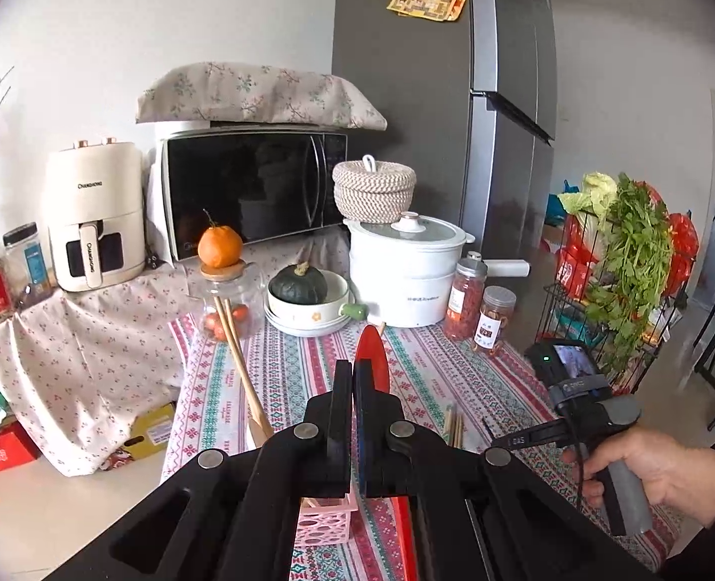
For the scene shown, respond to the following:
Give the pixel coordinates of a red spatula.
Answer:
(371, 358)

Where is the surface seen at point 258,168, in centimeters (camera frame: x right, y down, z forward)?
(-21.3, -26.5, 60.8)

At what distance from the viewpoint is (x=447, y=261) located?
53.9 cm

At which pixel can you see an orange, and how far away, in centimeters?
[220,247], 48.5 centimeters

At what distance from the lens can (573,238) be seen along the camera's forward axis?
20.53 inches

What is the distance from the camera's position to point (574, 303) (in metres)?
0.534

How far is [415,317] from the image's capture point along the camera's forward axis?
0.581 m

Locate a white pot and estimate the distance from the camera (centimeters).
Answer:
(404,273), 53.6 centimeters

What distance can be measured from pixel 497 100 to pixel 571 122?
2.641m

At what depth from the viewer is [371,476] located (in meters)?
0.067

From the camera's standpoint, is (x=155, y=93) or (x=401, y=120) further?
(x=401, y=120)

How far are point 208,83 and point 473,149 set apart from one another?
2.081 ft

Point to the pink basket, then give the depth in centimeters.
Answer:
(325, 521), 20.0 centimeters

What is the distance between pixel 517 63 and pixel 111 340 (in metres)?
1.287

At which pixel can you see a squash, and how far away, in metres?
[309,298], 0.535 metres

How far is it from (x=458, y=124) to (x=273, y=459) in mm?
844

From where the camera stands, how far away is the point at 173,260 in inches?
21.62

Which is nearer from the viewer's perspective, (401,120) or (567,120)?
(401,120)

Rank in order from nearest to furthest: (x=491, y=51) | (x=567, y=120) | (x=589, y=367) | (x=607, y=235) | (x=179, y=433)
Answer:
(x=589, y=367) < (x=179, y=433) < (x=607, y=235) < (x=491, y=51) < (x=567, y=120)

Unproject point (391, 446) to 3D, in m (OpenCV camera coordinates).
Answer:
(0.009, 0.043, 0.076)

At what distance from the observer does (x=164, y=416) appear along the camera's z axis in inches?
22.55

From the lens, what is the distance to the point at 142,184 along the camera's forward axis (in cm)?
54.2
